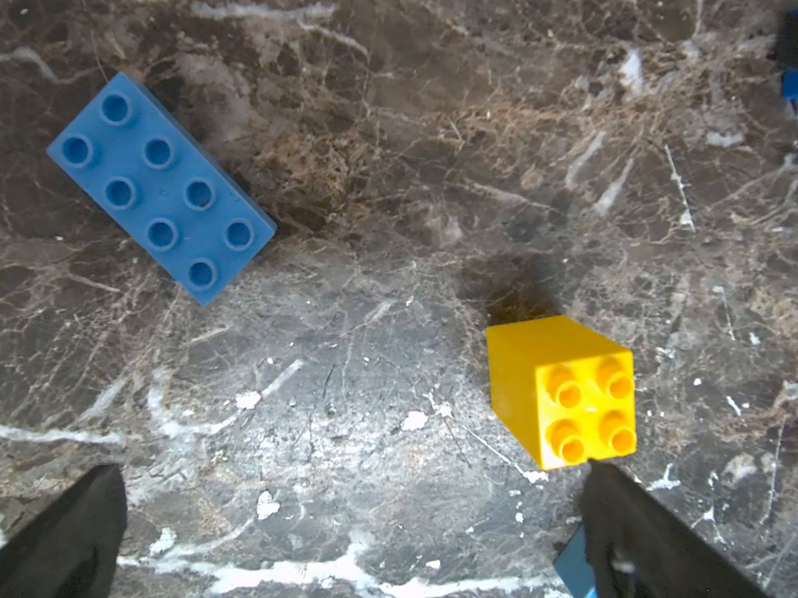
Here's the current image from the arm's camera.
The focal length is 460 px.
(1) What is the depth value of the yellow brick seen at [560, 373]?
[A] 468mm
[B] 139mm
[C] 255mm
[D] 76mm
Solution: B
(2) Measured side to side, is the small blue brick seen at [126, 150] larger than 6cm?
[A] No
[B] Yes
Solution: A
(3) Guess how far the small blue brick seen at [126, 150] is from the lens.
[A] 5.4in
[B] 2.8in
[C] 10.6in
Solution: A
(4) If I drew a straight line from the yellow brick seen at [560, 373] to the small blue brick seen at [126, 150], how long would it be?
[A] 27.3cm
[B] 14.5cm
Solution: B
